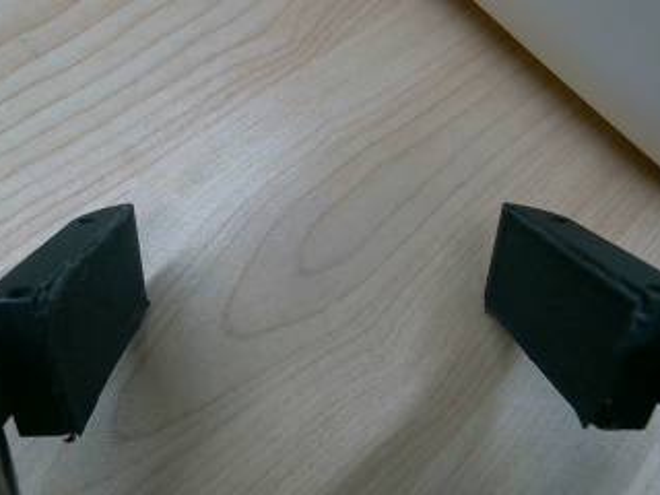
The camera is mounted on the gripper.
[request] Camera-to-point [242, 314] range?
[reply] 10.3 centimetres
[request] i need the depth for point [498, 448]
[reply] 9.9 centimetres
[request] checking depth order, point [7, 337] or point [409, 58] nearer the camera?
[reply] point [7, 337]
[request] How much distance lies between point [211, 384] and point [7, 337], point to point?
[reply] 4.5 centimetres
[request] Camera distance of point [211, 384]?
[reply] 9.6 centimetres
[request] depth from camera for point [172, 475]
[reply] 8.8 centimetres
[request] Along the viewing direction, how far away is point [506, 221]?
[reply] 9.4 centimetres
